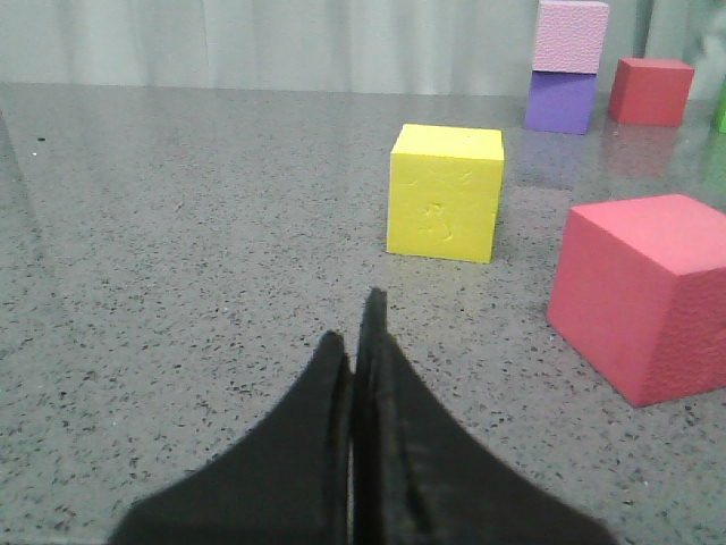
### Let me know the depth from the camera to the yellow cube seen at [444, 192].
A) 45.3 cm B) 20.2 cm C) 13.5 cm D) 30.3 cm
D

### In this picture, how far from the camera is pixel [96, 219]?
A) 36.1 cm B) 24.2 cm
A

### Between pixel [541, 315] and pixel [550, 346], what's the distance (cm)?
2.6 cm

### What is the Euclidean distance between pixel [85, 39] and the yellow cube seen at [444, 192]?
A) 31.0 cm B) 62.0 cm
B

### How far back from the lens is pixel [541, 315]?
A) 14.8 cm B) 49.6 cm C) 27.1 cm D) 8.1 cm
C

